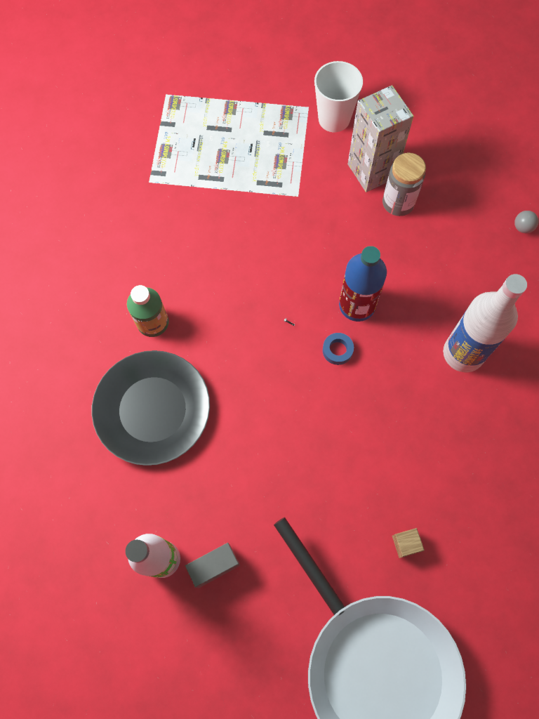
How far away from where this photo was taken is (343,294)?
1.26 meters

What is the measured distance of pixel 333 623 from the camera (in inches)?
44.46

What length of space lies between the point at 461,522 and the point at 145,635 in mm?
553

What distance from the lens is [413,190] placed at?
4.274 feet

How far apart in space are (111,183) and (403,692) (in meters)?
1.06

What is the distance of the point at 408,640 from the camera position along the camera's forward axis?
3.766 ft

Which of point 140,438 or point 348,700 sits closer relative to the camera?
point 348,700

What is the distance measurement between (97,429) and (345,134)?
76.1cm

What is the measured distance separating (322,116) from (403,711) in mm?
1075

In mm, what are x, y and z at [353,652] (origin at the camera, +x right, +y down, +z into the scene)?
(134, 467, 1143)

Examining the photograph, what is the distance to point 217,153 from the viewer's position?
4.729ft

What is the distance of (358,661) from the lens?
1.14 meters

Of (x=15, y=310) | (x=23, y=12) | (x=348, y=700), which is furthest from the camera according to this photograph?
(x=23, y=12)

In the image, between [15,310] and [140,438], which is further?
[15,310]

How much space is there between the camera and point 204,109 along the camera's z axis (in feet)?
4.84

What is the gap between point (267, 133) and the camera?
4.774 ft

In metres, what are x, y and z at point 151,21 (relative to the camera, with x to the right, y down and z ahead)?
(-0.253, -0.729, 1.548)
